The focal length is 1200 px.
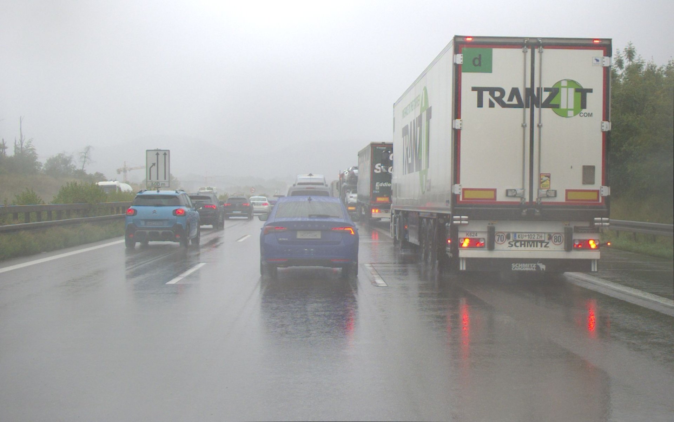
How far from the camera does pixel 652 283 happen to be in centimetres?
1920

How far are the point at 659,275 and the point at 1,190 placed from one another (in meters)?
16.3

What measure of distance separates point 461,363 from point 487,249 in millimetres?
1873

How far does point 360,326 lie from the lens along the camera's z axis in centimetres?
1959

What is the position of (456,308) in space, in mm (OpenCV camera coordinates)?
(1966, 1633, 19385)

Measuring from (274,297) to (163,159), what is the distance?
147 ft

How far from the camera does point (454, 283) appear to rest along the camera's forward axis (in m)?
19.5

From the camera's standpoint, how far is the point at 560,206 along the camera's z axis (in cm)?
1941

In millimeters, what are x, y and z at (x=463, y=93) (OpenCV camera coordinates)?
(2069, -1807, 19387)

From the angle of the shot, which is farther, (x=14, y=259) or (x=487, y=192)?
(x=14, y=259)

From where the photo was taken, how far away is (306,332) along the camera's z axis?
2048 cm

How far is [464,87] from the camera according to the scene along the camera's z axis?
19.4 m

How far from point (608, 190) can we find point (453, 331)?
3.38 meters

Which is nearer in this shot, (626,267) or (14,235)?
(626,267)

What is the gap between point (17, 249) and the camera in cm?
2682

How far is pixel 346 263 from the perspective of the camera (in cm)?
2044

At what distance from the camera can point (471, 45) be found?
63.3ft

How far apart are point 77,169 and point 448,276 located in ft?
154

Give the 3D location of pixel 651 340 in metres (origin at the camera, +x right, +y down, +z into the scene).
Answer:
(5.03, 2.11, 19.13)

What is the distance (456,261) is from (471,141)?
6.35 feet
